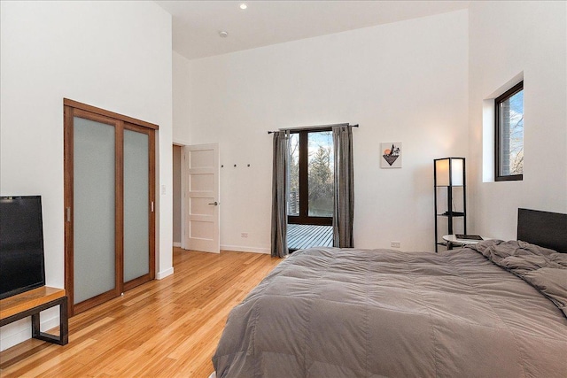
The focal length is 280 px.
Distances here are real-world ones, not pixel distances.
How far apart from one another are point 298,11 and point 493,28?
2519 millimetres

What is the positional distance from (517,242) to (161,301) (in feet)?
10.9

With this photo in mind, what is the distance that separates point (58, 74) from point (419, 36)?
4.74 m

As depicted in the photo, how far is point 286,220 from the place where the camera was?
4.88m

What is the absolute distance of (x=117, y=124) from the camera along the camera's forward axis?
10.3ft

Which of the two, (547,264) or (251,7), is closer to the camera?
(547,264)

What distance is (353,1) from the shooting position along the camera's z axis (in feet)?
12.7

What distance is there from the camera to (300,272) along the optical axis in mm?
1872

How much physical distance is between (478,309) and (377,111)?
3.78 meters

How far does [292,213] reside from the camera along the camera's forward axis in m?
5.08

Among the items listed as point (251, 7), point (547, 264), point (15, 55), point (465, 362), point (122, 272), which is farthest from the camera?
point (251, 7)

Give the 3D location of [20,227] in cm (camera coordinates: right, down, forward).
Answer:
(-199, 29, 210)

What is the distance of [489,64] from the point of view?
11.4 feet

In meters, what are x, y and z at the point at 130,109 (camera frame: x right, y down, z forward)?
(-1.82, -0.95, 3.30)

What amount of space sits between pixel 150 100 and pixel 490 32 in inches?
172

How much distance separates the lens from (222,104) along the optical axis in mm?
5406

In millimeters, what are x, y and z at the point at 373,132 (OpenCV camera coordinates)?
(1473, -929, 4551)

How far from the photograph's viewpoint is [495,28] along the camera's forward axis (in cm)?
329

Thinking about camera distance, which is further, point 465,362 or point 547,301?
point 547,301

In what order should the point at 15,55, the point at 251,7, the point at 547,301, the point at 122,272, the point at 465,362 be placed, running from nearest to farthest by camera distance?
1. the point at 465,362
2. the point at 547,301
3. the point at 15,55
4. the point at 122,272
5. the point at 251,7

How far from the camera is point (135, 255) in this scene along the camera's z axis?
3.45m

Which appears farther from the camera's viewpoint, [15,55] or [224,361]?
[15,55]

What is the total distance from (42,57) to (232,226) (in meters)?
3.66
